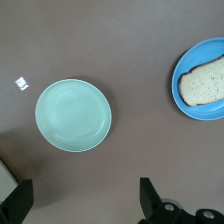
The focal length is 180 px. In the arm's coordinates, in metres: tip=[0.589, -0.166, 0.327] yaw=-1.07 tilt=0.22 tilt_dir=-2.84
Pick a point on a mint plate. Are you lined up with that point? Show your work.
Mint plate: pixel (73, 115)
Going straight down, the gripper lands at: (100, 101)
Gap right in the picture ≈ -0.072 m
Gap up in the picture ≈ -0.040 m
Picture right, in the arm's axes = (cos(yaw), sin(yaw)) = (cos(-1.07), sin(-1.07)) = (0.480, -0.877)
Picture up, in the arm's axes = (-sin(yaw), cos(yaw)) = (0.877, 0.480)
Move = gap right · picture right + gap up · picture up = -0.072 · (0.480, -0.877) + (-0.040) · (0.877, 0.480) = (-0.070, 0.044) m
New position = tip + move = (0.589, -0.166) + (-0.070, 0.044) = (0.519, -0.122) m
Length of the move = √((-0.070)² + 0.044²) = 0.083 m
Lined up (within 0.02 m)? 0.083 ≥ 0.02, so no
